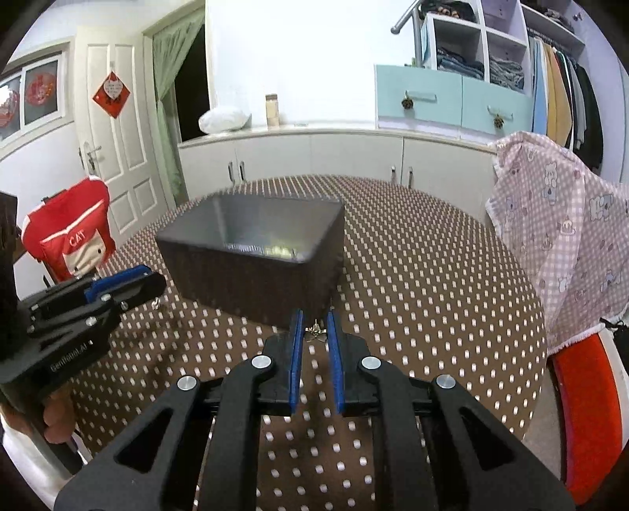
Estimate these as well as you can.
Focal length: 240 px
Q1. Would you say the spot at pixel x=150, y=122 lies more than 250cm from where the camera is? (yes/no)
A1. no

Q2. Is it the spot at pixel x=377, y=123 or the spot at pixel x=358, y=81 that's farther from the camera? Tell me briefly.
A2. Looks like the spot at pixel x=358, y=81.

Q3. Does the spot at pixel x=136, y=180 appear closer to the camera than the spot at pixel x=457, y=175 in this picture? (yes/no)
A3. no

Q4. Give an estimate of the distance between the spot at pixel x=150, y=122 and the spot at pixel x=358, y=81. Answer in centimeters. Tell me briefly.
A4. Best guess: 181.6cm.

Q5. Tell me the distance between the camera and the spot at pixel x=482, y=139. Answer in centimeters. Answer in a sentence.
A5. Its depth is about 76.0cm.

Q6. What's the camera depth reading for the spot at pixel x=259, y=269, in centimeters? Tell me briefly.
A6. Close to 14.4cm.

Q7. How much is the distance from the spot at pixel x=259, y=269 to the spot at pixel x=377, y=123, in centimeters? Tell me briefly.
A7. Around 97.7cm, point to point.

